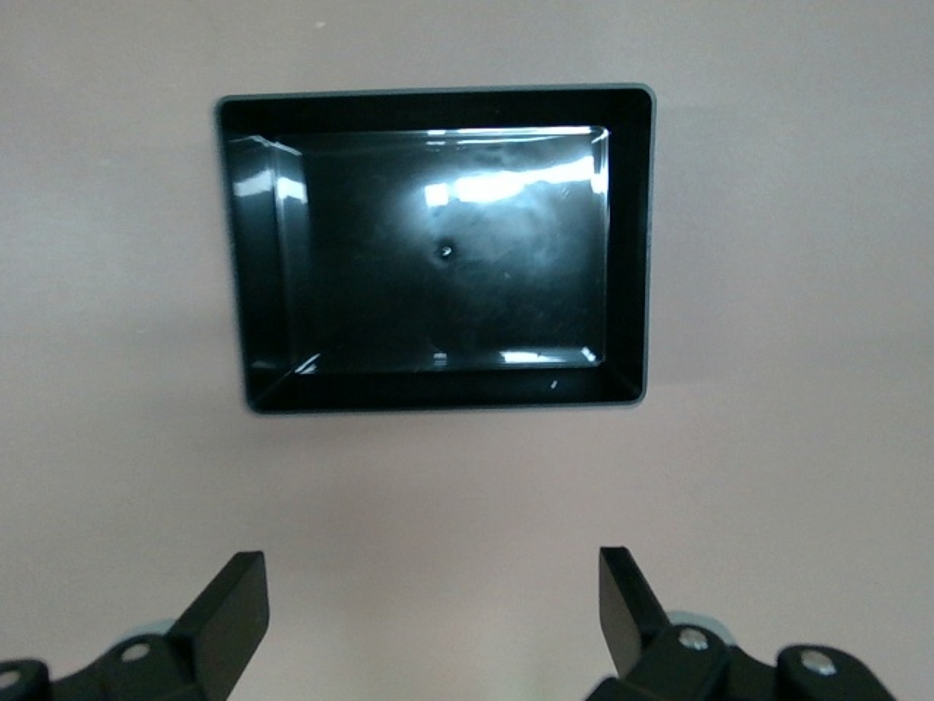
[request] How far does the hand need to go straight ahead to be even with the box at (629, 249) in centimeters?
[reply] About 32.8 cm, forward only.
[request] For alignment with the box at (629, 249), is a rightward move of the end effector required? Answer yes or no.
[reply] yes
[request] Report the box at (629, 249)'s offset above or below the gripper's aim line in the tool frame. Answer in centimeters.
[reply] I'd say 11.0 cm up.
